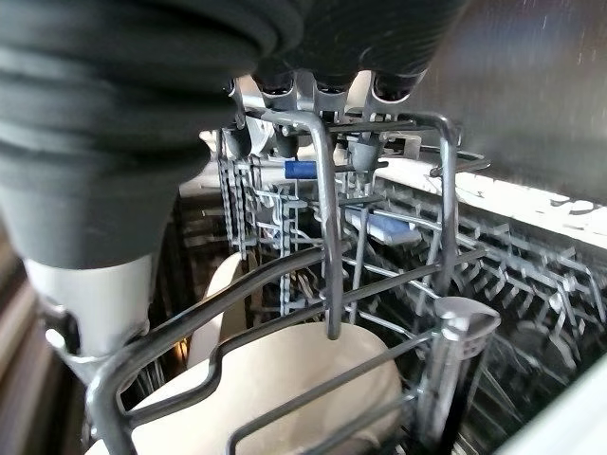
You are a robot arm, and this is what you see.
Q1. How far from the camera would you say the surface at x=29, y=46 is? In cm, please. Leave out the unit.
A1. 3.9

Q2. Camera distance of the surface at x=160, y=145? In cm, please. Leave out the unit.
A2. 5.3

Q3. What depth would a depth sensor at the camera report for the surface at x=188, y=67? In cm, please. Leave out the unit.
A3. 4.9

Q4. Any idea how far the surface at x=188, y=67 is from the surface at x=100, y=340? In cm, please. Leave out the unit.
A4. 6.1

